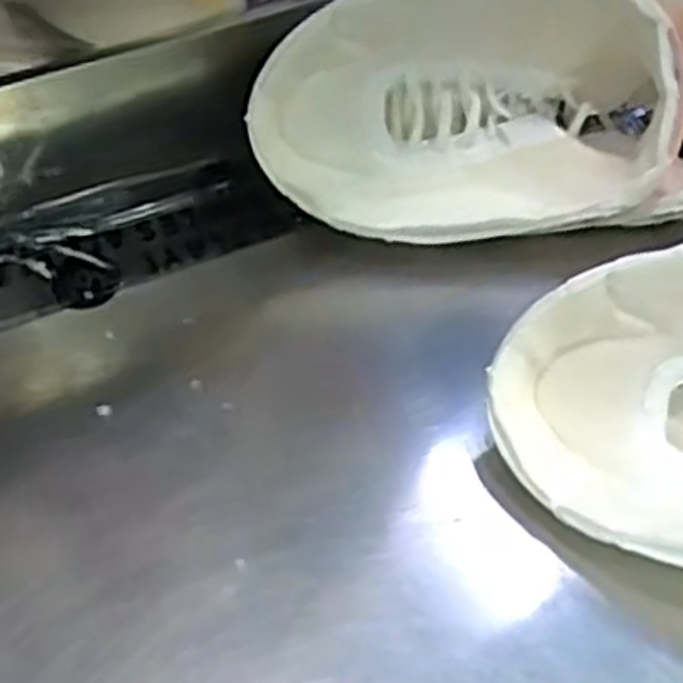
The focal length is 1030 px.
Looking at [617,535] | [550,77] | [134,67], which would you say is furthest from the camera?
[550,77]

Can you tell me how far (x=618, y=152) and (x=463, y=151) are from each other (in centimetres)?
9.3

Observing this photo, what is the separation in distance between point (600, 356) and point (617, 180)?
0.126 m

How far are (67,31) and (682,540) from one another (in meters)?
0.367

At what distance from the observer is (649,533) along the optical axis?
1.407 feet

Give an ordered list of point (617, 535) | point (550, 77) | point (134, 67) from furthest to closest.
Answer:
point (550, 77) > point (134, 67) > point (617, 535)

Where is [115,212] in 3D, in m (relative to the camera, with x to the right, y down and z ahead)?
(-0.126, -0.072, 0.573)

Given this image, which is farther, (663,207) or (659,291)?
(663,207)

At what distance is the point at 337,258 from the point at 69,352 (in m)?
0.151

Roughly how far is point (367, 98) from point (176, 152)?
0.112 metres

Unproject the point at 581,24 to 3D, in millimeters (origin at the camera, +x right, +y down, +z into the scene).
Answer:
(133, -176, 557)

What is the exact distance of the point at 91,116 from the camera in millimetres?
530

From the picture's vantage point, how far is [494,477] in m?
0.468

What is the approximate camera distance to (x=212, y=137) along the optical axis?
22.92 inches

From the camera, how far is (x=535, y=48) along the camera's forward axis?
0.568m

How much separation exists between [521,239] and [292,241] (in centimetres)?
12.7

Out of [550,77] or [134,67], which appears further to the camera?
[550,77]

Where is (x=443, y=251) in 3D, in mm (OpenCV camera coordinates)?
(56, -50, 565)

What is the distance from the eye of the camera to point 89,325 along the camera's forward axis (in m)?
0.531

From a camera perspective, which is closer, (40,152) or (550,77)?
(40,152)

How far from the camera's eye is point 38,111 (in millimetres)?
500

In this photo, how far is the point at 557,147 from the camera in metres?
0.583

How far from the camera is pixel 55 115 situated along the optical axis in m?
0.512
